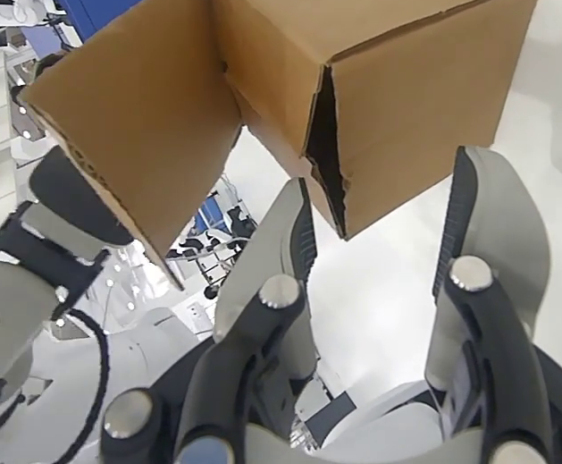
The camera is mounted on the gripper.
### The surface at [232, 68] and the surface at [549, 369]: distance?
0.13 m

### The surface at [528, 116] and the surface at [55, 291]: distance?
0.23 m

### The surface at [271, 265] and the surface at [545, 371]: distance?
0.06 m

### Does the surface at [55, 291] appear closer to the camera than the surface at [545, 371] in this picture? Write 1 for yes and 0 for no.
0

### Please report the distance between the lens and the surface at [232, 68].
0.15 m

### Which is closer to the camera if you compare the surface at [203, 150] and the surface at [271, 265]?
the surface at [271, 265]

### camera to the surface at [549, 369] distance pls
0.07 m

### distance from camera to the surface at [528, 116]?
0.15 m

